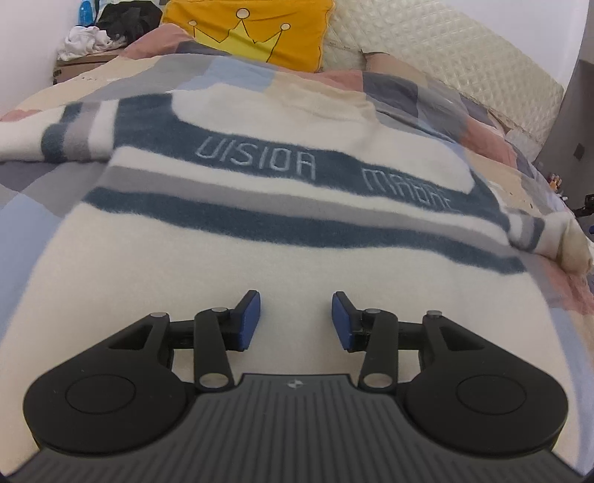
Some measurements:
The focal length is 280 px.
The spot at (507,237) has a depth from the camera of 30.1 cm.
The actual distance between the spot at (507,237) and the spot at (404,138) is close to 24.9 cm.
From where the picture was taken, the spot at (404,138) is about 45.0 cm away.
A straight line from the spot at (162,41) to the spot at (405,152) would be 74.9 cm long.
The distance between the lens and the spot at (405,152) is 40.6 cm.
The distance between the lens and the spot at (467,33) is 73.2 cm.
